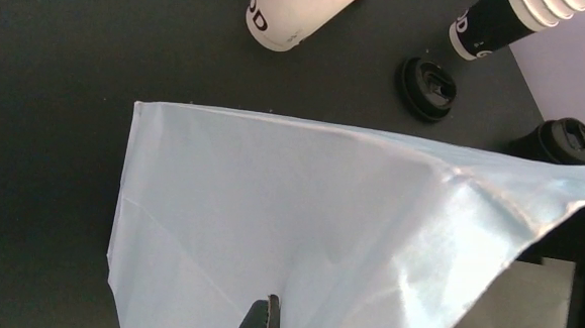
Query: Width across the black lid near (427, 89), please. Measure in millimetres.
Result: 78 millimetres
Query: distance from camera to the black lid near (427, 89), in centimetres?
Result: 47.8 centimetres
